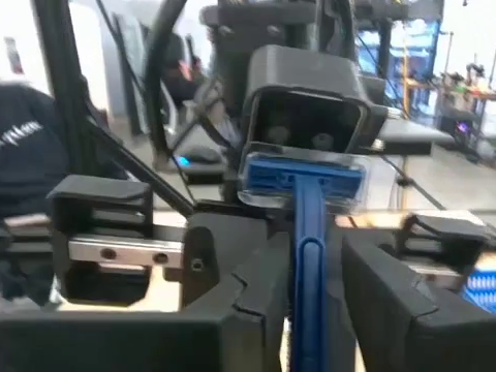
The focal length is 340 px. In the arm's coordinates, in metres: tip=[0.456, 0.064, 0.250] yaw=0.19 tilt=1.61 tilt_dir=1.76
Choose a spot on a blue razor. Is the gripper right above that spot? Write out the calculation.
Blue razor: pixel (307, 233)
Going straight down, the gripper lands at: (321, 245)
Gap right in the image ~ -0.005 m
Gap up in the image ~ -0.006 m, ignoring height (the point only appears above the landing spot because of the viewpoint)
Image right, in the arm's axes = (cos(yaw), sin(yaw)) = (cos(0.19), sin(0.19)) = (0.982, 0.189)
Image up, in the arm's axes = (-sin(yaw), cos(yaw)) = (-0.189, 0.982)
Move = gap right * image right + gap up * image up = -0.005 * (0.982, 0.189) + (-0.006) * (-0.189, 0.982) = (-0.004, -0.007) m
Target = tip + move = (0.456, 0.064) + (-0.004, -0.007) = (0.452, 0.057) m
Length of the move = sqrt((-0.004)**2 + (-0.007)**2) = 0.008 m
Lined up (within 0.02 m)? 0.008 < 0.02, so yes
